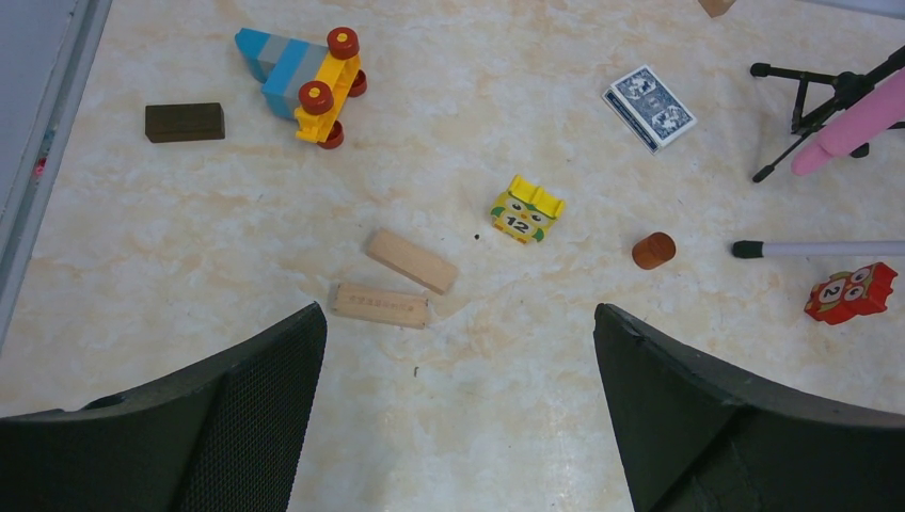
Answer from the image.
To grab the owl toy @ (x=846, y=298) from the side while staying clear of the blue card deck, approach from its right or left side, camera's view?
=> right
In the camera image, which way should you not move to go from the owl toy toward the brown cylinder @ (x=654, y=250), right or left?
=> right
From the camera's own point of view, is the blue card deck toward its right or left?
=> right
If you crop this photo from the bottom edge upward, is the brown cylinder @ (x=654, y=250) the last of the two to be cut away, compared with the blue card deck?
=> no
